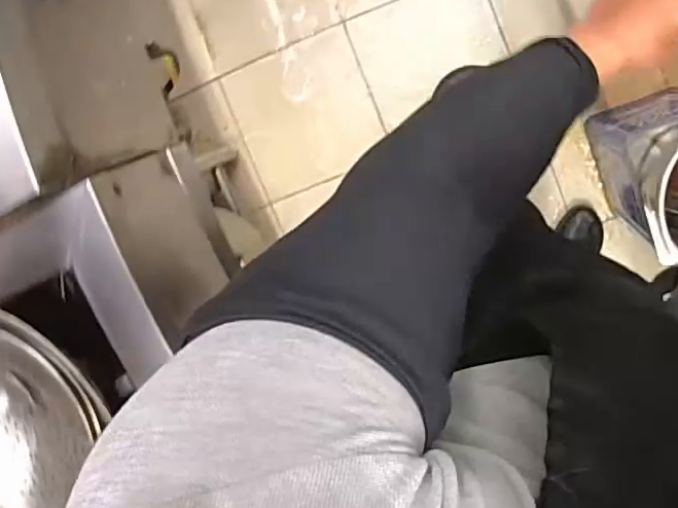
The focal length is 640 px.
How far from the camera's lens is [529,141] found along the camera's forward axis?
38.2 centimetres

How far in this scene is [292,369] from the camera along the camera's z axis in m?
0.18

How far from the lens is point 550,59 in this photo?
41.1 cm

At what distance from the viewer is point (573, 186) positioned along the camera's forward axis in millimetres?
1301

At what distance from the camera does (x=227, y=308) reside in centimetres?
22.6

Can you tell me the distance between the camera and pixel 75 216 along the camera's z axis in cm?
67.3

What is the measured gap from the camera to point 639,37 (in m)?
0.44

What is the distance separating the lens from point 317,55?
1.34 metres

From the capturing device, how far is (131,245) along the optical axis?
0.70 m
